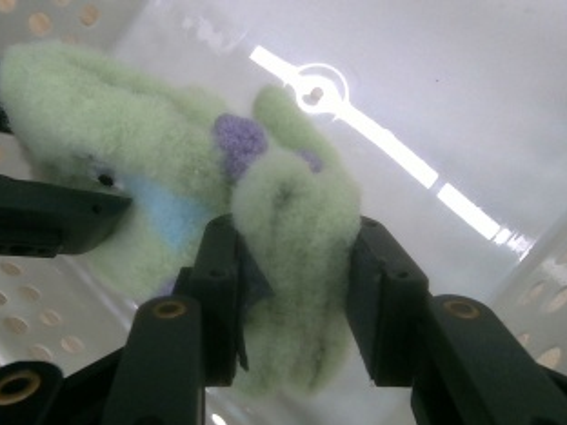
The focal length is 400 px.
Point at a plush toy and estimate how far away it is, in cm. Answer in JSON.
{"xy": [124, 133], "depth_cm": 9.0}
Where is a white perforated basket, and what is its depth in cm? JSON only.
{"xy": [497, 82], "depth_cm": 13.6}
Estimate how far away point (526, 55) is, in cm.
13.4
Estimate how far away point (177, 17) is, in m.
0.178
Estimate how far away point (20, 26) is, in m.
0.151
